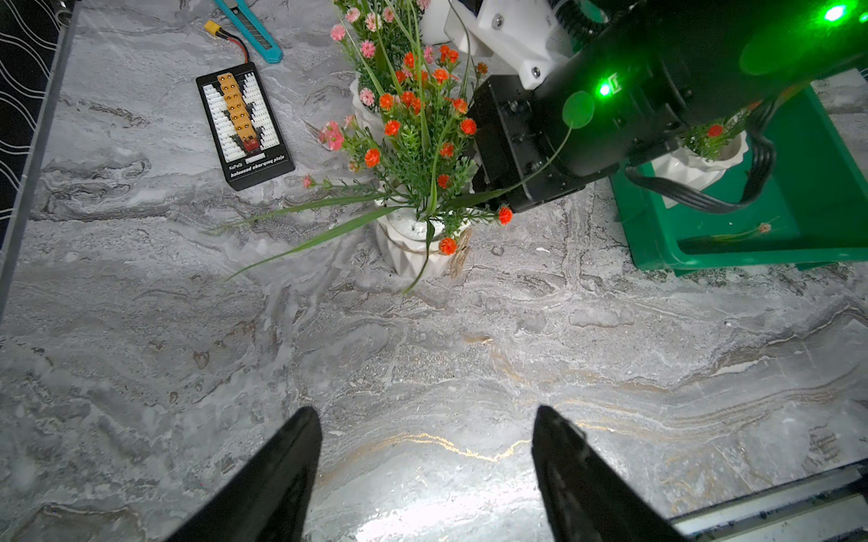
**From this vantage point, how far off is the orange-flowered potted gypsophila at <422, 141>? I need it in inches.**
~7.1 inches

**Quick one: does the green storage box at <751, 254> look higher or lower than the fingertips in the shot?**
higher

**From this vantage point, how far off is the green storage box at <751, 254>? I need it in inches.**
~11.0 inches

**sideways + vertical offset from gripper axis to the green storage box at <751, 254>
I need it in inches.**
11.8 inches right / 1.5 inches down

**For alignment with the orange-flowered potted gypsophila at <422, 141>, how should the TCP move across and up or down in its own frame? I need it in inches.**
0.1 inches left / 2.5 inches up

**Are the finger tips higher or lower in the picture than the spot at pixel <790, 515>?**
higher

